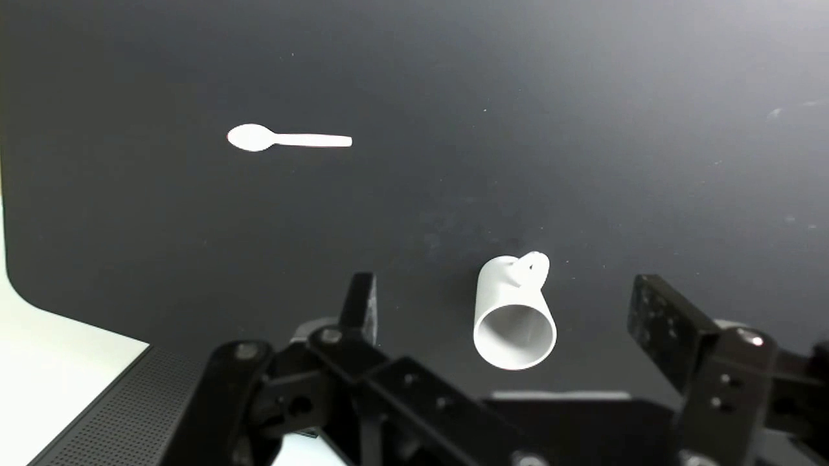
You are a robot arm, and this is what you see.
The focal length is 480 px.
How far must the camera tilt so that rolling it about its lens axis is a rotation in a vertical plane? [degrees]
~67°
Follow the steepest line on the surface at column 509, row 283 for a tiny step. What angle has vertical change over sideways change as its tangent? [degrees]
~86°
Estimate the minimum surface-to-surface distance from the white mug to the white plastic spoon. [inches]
~9 inches
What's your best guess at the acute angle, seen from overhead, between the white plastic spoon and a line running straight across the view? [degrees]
~1°
